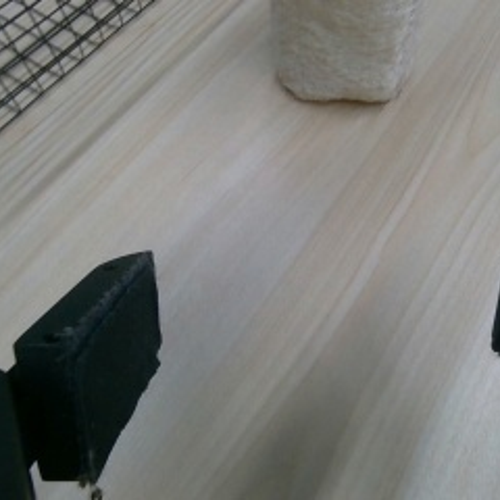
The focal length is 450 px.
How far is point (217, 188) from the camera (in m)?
0.186
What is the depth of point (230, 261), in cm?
17.2
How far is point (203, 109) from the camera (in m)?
0.203
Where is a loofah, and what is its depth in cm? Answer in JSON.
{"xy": [344, 38], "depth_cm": 16.7}
